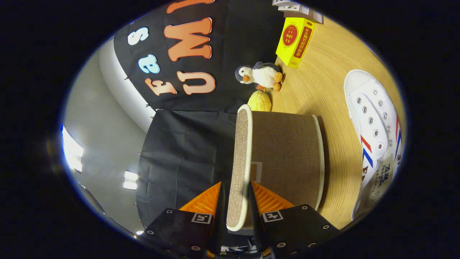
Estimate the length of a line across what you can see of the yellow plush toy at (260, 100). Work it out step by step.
Physical size ≈ 11.3 cm
Edge pixels: (248, 100), (270, 101)
Size in the image = √((270 - 248)² + (101 - 100)²) = 22 px
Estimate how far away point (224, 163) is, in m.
1.096
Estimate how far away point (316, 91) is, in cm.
24.0
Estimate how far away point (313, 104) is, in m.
0.256
